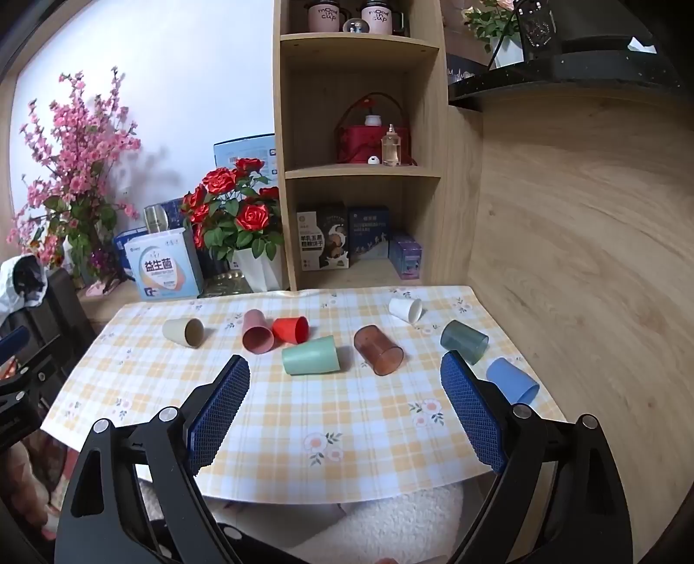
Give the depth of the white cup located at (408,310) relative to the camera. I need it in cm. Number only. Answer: 62.5
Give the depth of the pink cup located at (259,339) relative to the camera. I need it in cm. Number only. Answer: 58.9
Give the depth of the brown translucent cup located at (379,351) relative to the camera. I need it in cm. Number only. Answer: 48.4
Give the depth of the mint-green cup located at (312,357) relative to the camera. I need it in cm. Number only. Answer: 48.7
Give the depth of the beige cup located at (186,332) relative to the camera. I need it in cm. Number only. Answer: 55.5
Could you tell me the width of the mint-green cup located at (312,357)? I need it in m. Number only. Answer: 0.064
